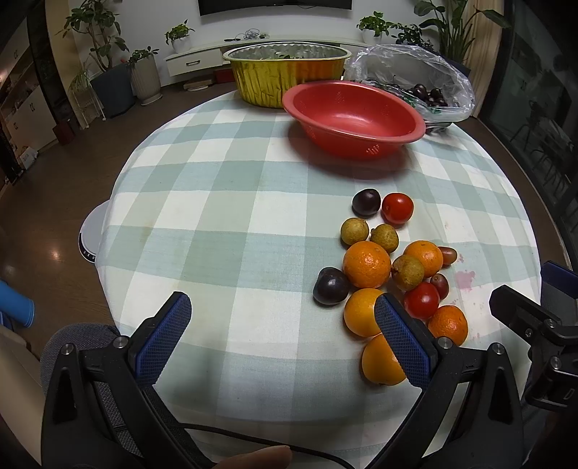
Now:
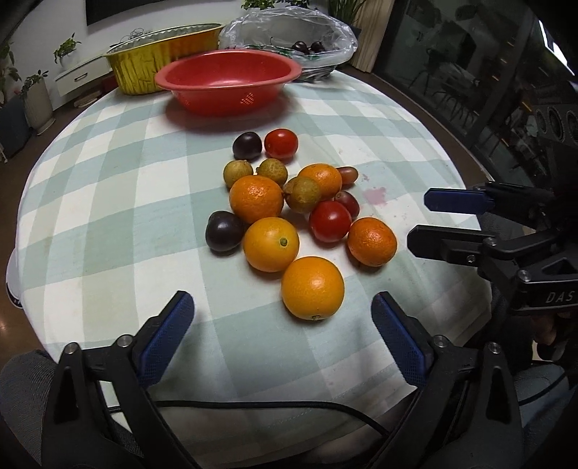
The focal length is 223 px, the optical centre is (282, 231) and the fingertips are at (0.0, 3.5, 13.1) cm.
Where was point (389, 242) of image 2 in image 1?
[461, 335]
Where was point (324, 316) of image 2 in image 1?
[388, 384]
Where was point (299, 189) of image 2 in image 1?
[408, 271]
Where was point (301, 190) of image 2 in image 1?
[409, 272]
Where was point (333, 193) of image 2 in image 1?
[432, 275]
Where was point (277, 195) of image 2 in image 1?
[387, 270]
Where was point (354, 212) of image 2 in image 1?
[443, 295]
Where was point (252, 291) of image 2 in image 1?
[338, 345]
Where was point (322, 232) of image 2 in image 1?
[413, 310]
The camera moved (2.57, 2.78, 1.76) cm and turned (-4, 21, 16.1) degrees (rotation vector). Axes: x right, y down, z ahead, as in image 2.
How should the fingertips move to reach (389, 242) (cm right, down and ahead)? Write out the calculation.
In image 1: (461, 335)
Lens distortion: too large to triangulate
Estimated depth ≈ 14.5 cm
Right of the camera ≈ 7.6 cm
Down from the camera ≈ 0.8 cm
Offset = (right, down, depth) − fingertips = (7.6, 0.8, 14.5) − (0.0, 3.5, 13.1) = (7.6, -2.7, 1.4) cm
Would closing now pinch that exact spot? no
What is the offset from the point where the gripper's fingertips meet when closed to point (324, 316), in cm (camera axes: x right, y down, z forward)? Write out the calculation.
In image 1: (388, 384)
Lens distortion: too large to triangulate
Estimated depth ≈ 12.1 cm
Right of the camera ≈ 2.5 cm
Down from the camera ≈ 4.9 cm
Offset = (right, down, depth) − fingertips = (2.5, 4.9, 12.1) − (0.0, 3.5, 13.1) = (2.5, 1.4, -1.0) cm
Would closing now pinch that exact spot? maybe
